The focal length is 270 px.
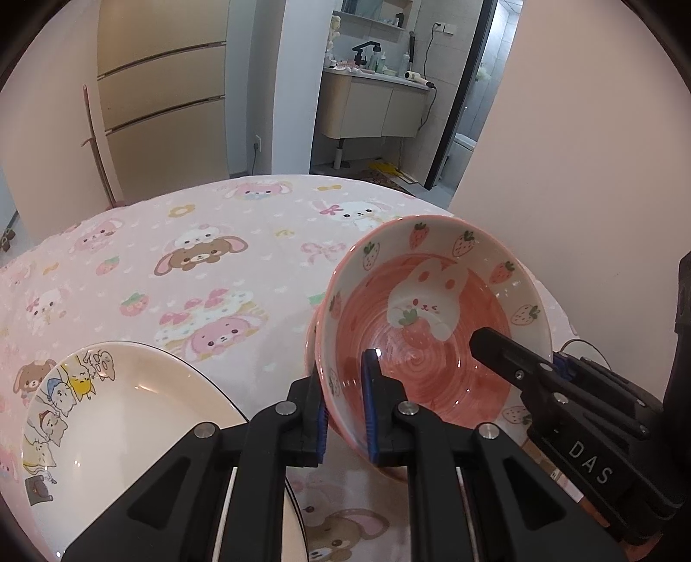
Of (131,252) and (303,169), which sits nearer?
(131,252)

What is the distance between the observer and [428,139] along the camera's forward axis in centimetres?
168.8

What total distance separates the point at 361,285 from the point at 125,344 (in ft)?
0.459

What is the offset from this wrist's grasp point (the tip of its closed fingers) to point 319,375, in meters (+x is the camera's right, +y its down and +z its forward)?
(-0.008, -0.006, -0.045)

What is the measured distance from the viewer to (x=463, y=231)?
122 millimetres

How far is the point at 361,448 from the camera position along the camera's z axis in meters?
0.079

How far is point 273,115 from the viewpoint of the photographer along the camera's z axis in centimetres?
102.6

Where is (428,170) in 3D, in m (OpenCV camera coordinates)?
(0.652, -0.910, 1.830)

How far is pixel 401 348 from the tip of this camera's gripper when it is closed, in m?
0.038

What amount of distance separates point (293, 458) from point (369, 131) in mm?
1666

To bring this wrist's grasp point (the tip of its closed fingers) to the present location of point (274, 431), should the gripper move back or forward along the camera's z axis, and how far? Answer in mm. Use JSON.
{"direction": "back", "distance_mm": 63}

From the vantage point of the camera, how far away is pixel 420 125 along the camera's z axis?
1565 mm

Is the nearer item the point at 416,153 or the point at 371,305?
the point at 371,305

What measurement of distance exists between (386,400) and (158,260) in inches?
10.02

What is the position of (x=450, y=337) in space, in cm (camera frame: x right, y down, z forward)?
(6.5, 3.0, 15.2)

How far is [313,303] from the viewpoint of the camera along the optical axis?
0.723 feet

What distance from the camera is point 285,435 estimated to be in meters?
0.071

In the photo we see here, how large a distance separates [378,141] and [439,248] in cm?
221.0

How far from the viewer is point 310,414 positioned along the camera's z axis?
78 millimetres

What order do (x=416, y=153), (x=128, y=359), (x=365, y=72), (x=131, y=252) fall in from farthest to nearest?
(x=416, y=153) → (x=365, y=72) → (x=131, y=252) → (x=128, y=359)

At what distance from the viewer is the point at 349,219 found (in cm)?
30.4

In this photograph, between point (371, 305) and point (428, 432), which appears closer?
point (428, 432)

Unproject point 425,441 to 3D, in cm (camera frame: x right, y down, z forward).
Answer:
(2.2, 4.2, 6.2)

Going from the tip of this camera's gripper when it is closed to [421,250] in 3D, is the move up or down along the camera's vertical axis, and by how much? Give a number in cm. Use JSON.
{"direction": "up", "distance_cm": 5.4}

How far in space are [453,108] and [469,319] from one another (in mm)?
1903

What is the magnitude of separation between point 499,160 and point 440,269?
40.2cm

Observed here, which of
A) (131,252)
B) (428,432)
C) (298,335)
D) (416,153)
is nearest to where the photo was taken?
(428,432)
